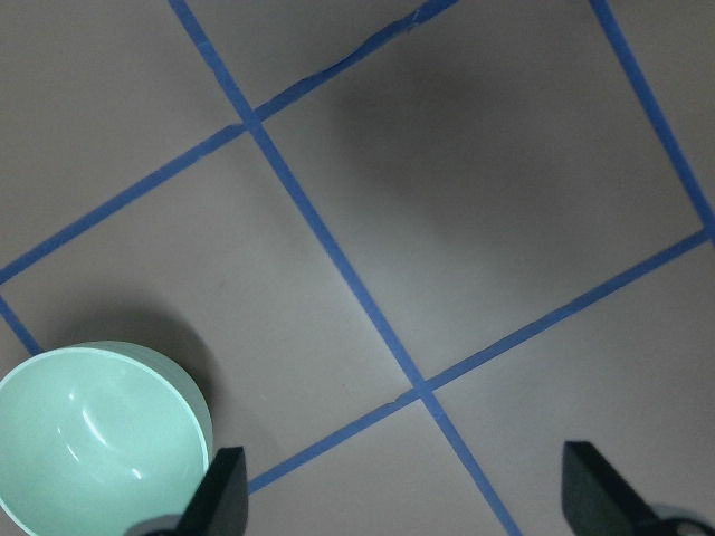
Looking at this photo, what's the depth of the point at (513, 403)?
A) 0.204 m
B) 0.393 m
B
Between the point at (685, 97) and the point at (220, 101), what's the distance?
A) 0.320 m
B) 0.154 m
A
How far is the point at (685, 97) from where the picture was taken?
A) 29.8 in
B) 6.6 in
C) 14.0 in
C
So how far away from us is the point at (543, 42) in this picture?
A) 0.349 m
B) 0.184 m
A
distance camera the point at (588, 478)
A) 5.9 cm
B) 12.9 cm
B
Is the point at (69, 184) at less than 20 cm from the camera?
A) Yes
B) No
B
